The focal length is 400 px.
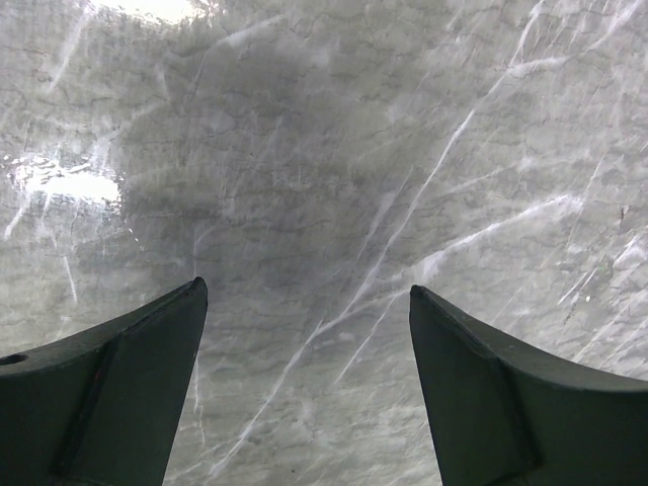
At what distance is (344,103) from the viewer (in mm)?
155

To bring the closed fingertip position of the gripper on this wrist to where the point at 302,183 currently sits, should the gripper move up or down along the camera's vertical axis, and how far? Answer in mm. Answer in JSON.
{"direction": "up", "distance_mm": 43}

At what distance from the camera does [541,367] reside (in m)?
0.076

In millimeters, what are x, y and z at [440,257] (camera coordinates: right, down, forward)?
(59, 6, 199)

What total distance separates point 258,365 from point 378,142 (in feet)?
0.394

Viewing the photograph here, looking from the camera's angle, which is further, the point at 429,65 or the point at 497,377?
the point at 429,65

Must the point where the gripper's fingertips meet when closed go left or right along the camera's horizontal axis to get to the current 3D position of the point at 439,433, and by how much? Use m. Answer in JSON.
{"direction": "right", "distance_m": 0.039}

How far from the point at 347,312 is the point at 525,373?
130 millimetres

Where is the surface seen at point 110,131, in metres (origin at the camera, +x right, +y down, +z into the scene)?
(-0.074, -0.040, 0.137)

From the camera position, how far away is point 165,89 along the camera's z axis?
0.137 m

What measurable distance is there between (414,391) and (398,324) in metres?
0.053

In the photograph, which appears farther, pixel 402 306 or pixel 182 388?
pixel 402 306

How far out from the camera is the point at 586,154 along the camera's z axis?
0.197 metres

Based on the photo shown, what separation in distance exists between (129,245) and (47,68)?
0.214 feet

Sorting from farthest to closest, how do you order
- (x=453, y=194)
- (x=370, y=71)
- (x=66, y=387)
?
(x=453, y=194) > (x=370, y=71) > (x=66, y=387)

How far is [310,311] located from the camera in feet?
0.626

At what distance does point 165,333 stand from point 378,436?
0.588 feet

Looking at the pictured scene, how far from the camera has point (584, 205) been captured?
0.211 metres

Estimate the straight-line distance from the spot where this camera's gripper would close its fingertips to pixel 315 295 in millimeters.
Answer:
39

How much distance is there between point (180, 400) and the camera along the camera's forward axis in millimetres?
125

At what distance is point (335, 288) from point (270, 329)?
0.037 m

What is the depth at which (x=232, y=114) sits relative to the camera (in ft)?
0.478

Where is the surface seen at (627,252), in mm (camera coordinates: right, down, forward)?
(183, 4, 235)

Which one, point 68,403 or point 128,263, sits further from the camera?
point 128,263

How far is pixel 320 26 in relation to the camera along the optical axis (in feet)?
0.464

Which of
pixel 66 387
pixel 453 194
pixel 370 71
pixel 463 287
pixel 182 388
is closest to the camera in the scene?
pixel 66 387

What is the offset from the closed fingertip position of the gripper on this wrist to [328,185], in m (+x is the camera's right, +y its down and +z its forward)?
(0.008, -0.043, 0.018)
